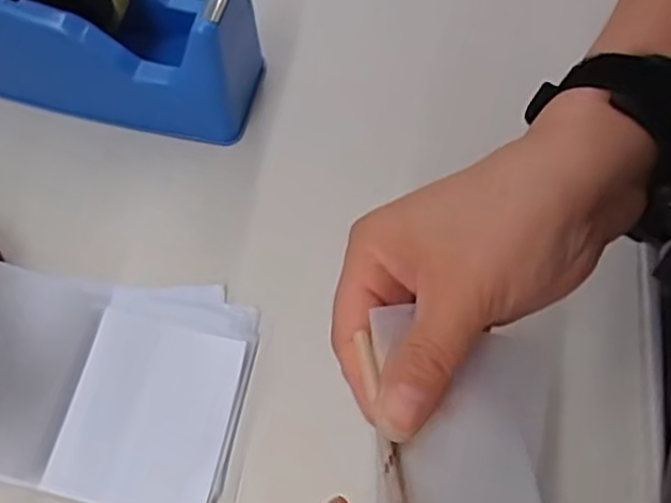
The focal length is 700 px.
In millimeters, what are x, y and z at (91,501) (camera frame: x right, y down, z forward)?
(-113, 114, 330)

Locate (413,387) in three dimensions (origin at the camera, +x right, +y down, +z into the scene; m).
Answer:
(0.024, 0.043, 0.238)

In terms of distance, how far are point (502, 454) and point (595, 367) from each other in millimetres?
146

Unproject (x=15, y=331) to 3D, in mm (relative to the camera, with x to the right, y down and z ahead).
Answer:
(-155, 39, 333)

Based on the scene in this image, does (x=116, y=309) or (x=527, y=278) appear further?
(x=116, y=309)

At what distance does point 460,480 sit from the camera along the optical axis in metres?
0.256

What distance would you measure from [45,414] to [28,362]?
0.083ft

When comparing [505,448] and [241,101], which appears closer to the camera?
[505,448]

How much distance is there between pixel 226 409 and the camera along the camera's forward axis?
1.153 feet

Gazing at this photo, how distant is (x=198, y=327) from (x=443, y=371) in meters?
0.161

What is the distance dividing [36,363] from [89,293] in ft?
0.147

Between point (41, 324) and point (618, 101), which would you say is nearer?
point (618, 101)

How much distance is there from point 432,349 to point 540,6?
67.9 centimetres

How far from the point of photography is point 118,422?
348 mm

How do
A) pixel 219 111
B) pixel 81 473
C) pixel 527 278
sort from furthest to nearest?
pixel 219 111
pixel 81 473
pixel 527 278

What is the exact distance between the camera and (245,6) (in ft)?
1.225

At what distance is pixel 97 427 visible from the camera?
1.131 ft

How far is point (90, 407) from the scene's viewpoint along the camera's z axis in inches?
13.64

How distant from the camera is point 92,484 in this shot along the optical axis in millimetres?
333

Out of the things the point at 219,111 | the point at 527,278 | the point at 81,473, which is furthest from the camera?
the point at 219,111

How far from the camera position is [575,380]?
0.385m

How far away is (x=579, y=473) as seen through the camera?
1.232ft

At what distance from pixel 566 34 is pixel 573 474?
0.605 meters
